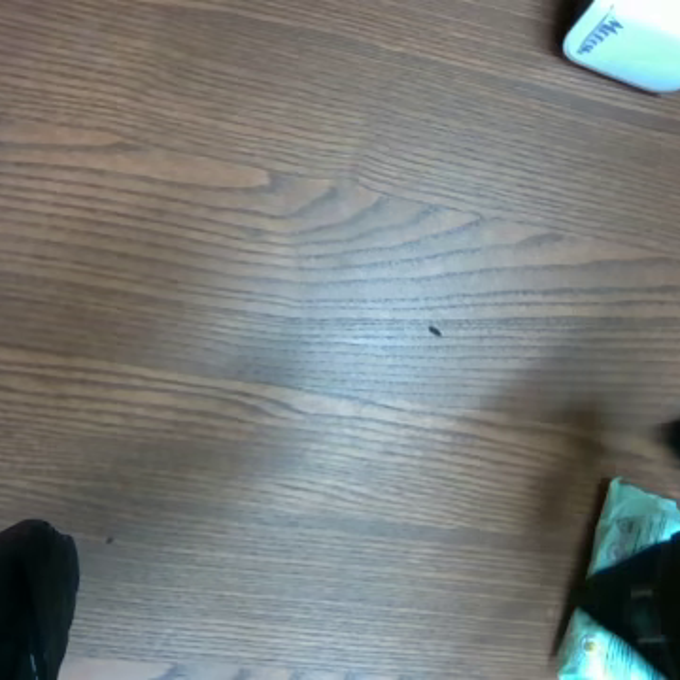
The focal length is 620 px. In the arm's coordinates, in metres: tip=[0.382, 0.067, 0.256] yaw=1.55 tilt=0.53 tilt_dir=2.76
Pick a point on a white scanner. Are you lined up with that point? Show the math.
White scanner: pixel (650, 44)
Going straight down, the gripper lands at: (267, 416)
Error right in the picture ≈ 0.216 m
Error up in the picture ≈ 0.221 m
Picture right, in the arm's axes = (cos(yaw), sin(yaw)) = (cos(1.55), sin(1.55)) = (0.021, 1.000)
Picture up, in the arm's axes = (-sin(yaw), cos(yaw)) = (-1.000, 0.021)
Move = error right · picture right + error up · picture up = 0.216 · (0.021, 1.000) + 0.221 · (-1.000, 0.021) = (-0.216, 0.221) m
Target = tip + move = (0.382, 0.067) + (-0.216, 0.221) = (0.166, 0.288) m
Distance to move = √((-0.216)² + 0.221²) = 0.309 m
Lined up (within 0.02 m)? 0.309 ≥ 0.02, so no
